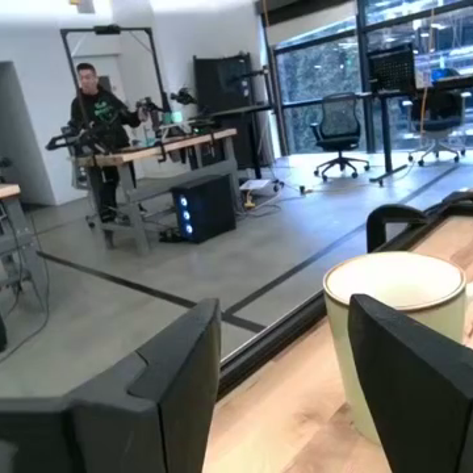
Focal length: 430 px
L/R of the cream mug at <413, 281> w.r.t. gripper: right
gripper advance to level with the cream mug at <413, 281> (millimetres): 160
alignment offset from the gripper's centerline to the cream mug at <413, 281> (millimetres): right 102; down 67
